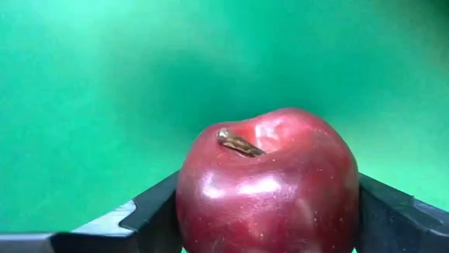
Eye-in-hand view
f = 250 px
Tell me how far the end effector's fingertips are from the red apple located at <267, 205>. about 4.3 centimeters
